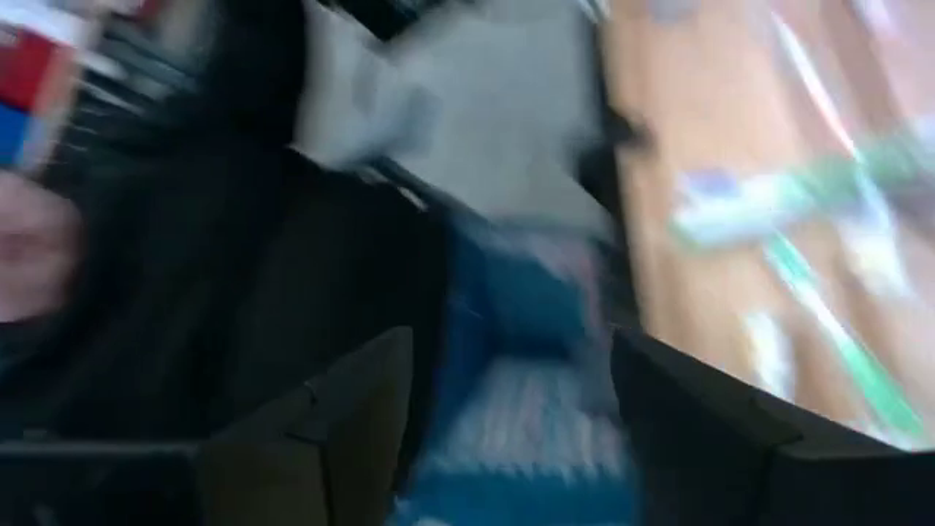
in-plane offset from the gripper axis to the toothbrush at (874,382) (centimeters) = right by 17.3 / down by 6.9
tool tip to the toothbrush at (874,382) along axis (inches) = 3.4
